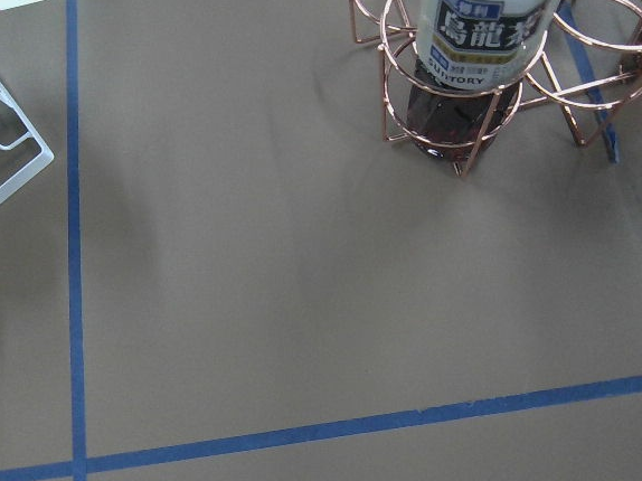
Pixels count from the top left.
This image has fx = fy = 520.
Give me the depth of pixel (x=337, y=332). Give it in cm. About 35.3 cm.
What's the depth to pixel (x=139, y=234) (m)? About 0.392 m.
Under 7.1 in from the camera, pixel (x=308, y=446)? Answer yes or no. No.
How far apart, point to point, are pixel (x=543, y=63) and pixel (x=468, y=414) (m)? About 0.258 m.
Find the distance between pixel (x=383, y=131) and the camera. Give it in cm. About 37.8 cm.
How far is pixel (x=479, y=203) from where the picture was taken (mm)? About 365 mm.
